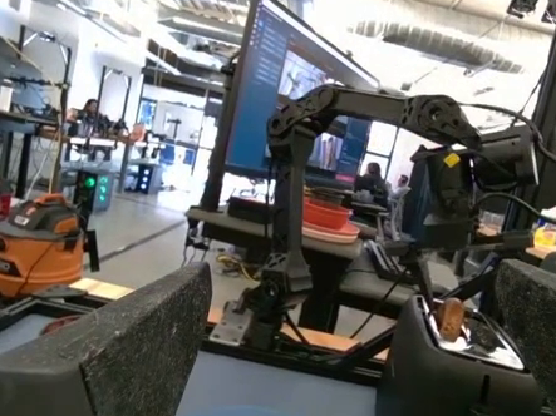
How far apart are point (363,20) and point (191,283) in real space, point to point? Answer in a sentence. It comes to 4.36 m.
How far back from the lens is point (50,118)? Tell me briefly. Maybe 3.88 m.
Find the distance between point (191,283) and the camera. Tell me briefly. About 0.09 m.
